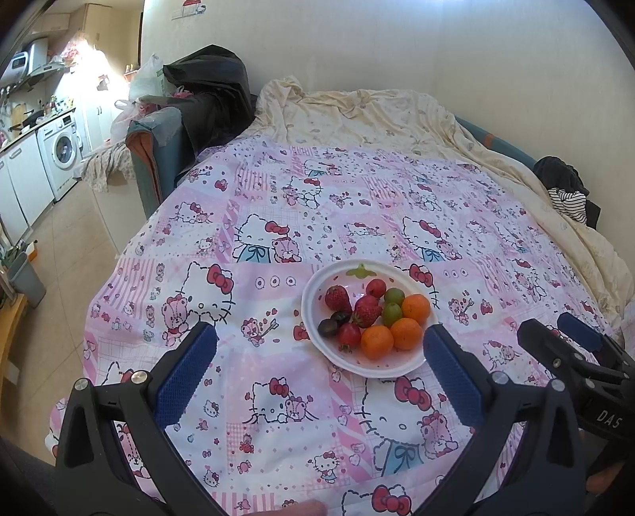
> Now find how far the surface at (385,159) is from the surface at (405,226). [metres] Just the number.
0.425
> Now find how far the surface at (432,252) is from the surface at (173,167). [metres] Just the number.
0.584
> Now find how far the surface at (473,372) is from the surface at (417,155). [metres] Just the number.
1.062
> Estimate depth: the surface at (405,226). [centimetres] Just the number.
49.8
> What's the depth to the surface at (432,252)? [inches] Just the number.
17.2
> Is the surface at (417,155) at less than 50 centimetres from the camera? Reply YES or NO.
NO
